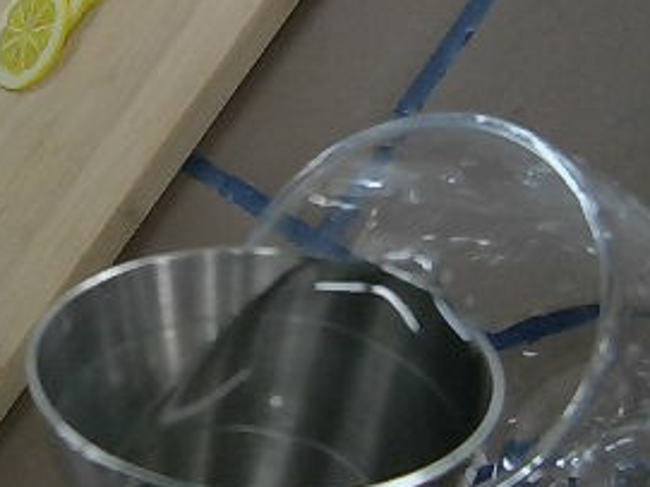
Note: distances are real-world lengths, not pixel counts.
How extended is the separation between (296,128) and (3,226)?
0.496ft

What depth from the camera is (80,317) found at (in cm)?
17.5

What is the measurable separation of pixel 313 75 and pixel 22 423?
194 millimetres

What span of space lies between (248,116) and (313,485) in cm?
31.6

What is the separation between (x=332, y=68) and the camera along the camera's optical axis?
18.31 inches

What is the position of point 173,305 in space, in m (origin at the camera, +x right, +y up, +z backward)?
(-0.025, -0.010, -0.184)

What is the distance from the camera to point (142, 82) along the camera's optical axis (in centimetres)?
49.9

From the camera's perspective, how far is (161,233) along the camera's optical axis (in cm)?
47.7

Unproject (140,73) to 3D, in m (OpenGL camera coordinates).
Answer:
(-0.084, 0.078, -0.501)

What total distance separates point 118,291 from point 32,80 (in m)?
0.383

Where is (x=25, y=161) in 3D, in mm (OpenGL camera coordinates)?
(-142, 38, -519)

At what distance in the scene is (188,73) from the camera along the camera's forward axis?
1.591ft

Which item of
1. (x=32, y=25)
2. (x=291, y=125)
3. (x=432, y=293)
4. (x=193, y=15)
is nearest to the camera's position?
(x=432, y=293)

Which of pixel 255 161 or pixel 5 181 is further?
pixel 5 181

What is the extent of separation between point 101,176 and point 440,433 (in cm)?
34.0

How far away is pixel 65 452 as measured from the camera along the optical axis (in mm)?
154

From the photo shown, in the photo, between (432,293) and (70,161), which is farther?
(70,161)

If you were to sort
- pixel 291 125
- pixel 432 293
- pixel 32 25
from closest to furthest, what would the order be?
pixel 432 293 → pixel 291 125 → pixel 32 25

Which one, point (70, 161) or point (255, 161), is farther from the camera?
point (70, 161)

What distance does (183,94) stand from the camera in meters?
0.482

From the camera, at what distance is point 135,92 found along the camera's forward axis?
1.633 ft

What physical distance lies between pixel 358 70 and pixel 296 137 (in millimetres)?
37

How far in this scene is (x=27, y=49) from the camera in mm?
544
